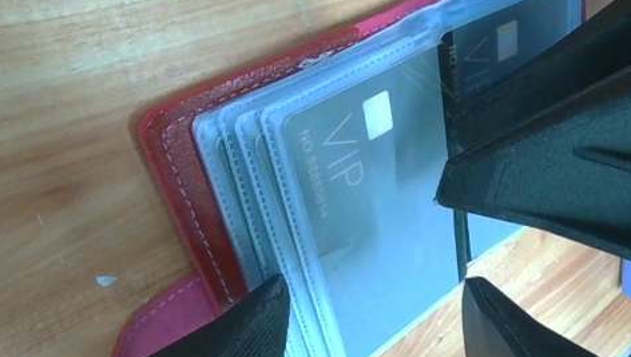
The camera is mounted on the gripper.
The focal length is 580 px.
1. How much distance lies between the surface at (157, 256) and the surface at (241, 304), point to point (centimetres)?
Roughly 2.8 centimetres in a straight line.
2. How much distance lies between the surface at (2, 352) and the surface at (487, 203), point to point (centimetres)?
Roughly 11.4 centimetres in a straight line.
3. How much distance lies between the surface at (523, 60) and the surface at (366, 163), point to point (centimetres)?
Roughly 6.9 centimetres in a straight line.
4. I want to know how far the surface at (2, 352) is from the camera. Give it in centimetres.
About 12.3 centimetres.
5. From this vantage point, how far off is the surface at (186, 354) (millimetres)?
The camera is 92 millimetres from the surface at (186, 354).
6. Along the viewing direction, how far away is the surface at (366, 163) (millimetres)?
The surface at (366, 163) sits about 152 millimetres away.
